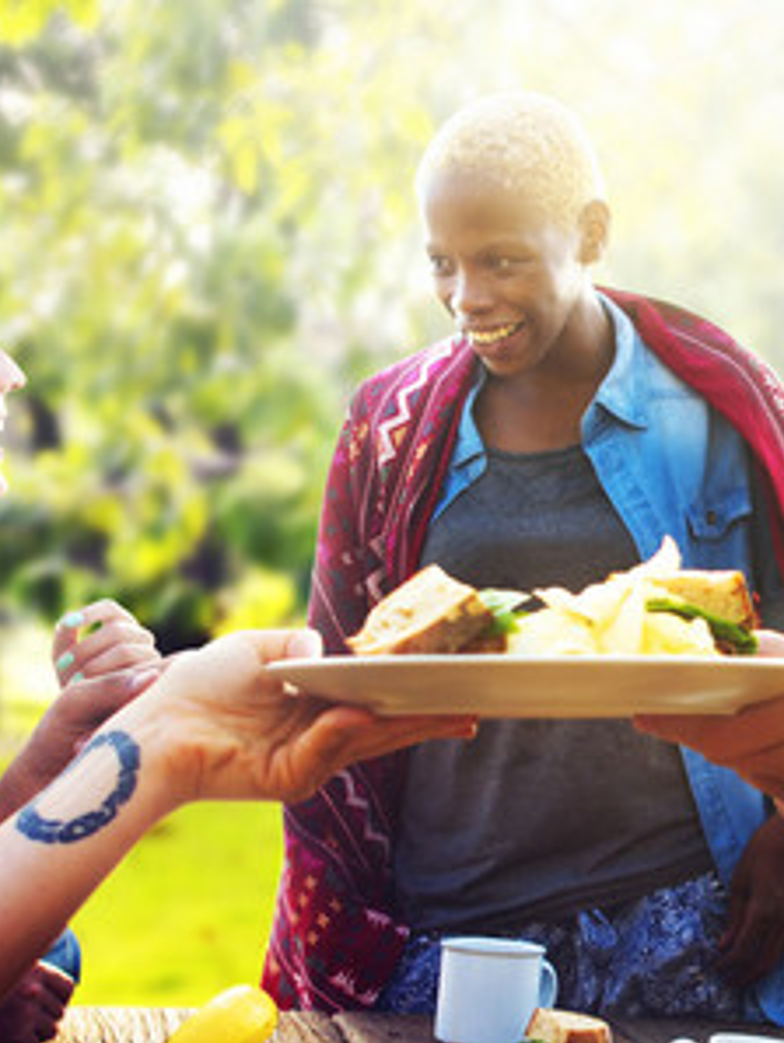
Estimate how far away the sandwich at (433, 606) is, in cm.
211.7
